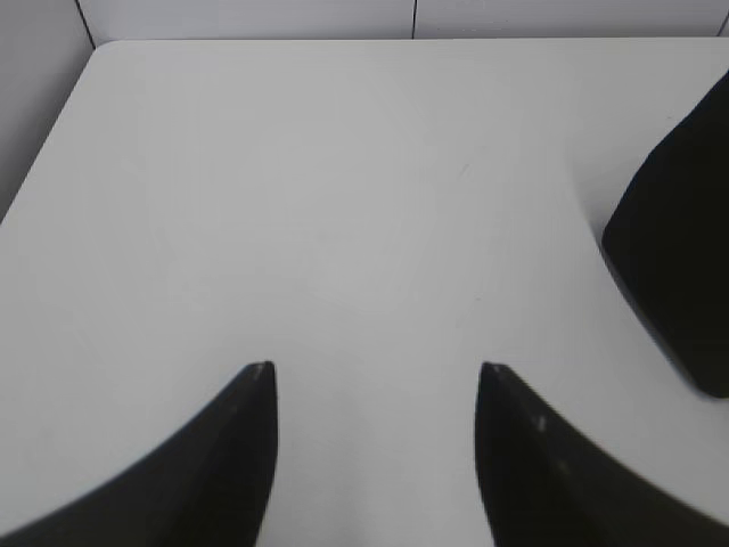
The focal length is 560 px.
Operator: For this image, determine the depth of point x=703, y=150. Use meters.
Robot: Approx. 0.343 m
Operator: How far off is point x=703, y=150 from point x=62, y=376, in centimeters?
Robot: Approx. 43.2 cm
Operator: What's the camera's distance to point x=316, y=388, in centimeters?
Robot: Approx. 37.1 cm
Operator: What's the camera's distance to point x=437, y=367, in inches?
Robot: Approx. 15.0 in
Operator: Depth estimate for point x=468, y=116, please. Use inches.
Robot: Approx. 23.1 in
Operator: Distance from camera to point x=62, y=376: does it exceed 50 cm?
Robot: No
